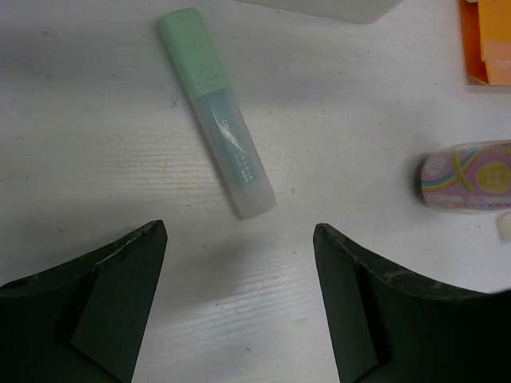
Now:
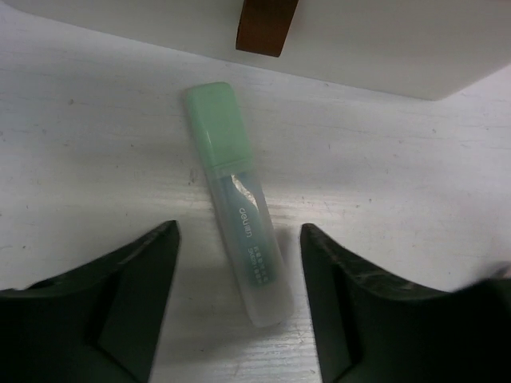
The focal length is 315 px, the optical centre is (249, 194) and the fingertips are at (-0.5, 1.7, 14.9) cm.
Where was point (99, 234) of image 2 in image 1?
[97, 158]
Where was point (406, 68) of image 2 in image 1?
out of view
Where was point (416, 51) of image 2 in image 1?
out of view
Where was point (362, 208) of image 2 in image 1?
[318, 118]
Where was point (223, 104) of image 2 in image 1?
[195, 30]
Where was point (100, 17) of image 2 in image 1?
out of view
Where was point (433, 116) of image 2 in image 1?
[367, 37]
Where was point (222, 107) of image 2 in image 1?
[194, 32]
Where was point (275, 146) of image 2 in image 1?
[242, 69]
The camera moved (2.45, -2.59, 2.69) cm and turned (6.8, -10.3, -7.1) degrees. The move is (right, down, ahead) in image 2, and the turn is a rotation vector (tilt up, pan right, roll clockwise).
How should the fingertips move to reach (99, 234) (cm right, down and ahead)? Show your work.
Same point in image 1: (97, 158)
Lens distortion: small
With the camera's turn undone = (97, 158) rotated by (-6.8, 10.3, 7.1) degrees = (166, 183)
Shift in x = 166 − 99 = 67 px
Pixels from centre = 166 − 249 = -83 px
Depth = (focal length × move right − pixels from centre × move ahead) / shift = (315 × 2.45 − (-83) × 2.69) / 67 = (771.75 − (-223.27)) / 67 = 995.02 / 67 = 14.9 cm
Right of the camera = (x − centre x) × depth / focal length = (99 − 249) × 14.9 / 315 = -7.1 cm
Down from the camera = (y − centre y) × depth / focal length = (234 − 194) × 14.9 / 315 = 1.9 cm
From the fingertips = (right, down, depth) − fingertips = (-7.1, 1.9, 14.9) − (-0.5, 1.7, 14.9) = (-6.6, 0.2, 0.0) cm
Would closing now pinch that exact spot? no
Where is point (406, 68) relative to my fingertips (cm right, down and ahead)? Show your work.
Same point in image 1: out of view, so can't triangulate
Depth by eye ≈ 15.6 cm
Right of the camera ≈ 7.9 cm
Down from the camera ≈ -6.4 cm
From the fingertips = (right, down, depth) − fingertips = (7.9, -6.4, 15.6) − (-0.5, 1.7, 14.9) = (8.4, -8.1, 0.7) cm
Would closing now pinch that exact spot? no
